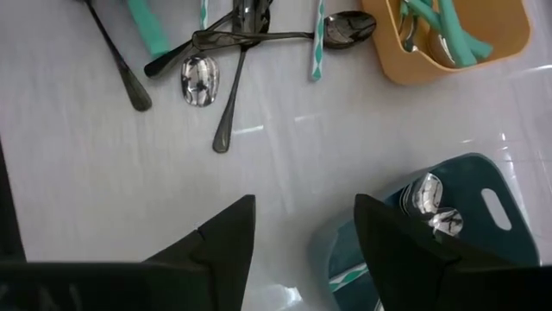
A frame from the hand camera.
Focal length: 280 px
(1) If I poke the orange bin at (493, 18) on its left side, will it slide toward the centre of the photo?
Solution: No.
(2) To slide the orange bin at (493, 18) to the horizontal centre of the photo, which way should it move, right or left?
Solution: Left.
